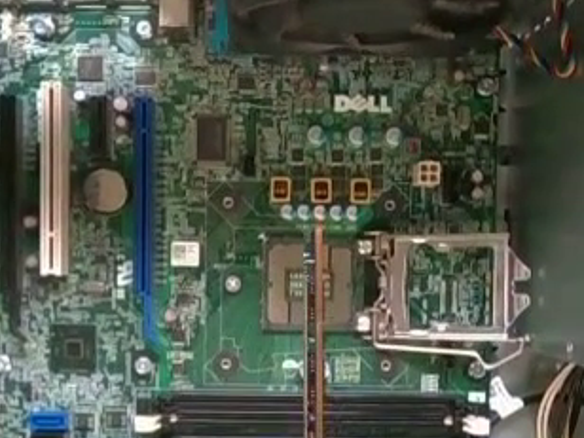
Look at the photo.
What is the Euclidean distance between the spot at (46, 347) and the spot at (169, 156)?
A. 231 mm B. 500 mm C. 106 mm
C
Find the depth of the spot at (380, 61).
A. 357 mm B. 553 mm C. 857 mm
A
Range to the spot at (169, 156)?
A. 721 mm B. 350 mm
B
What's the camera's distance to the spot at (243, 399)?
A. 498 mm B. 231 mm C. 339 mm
C
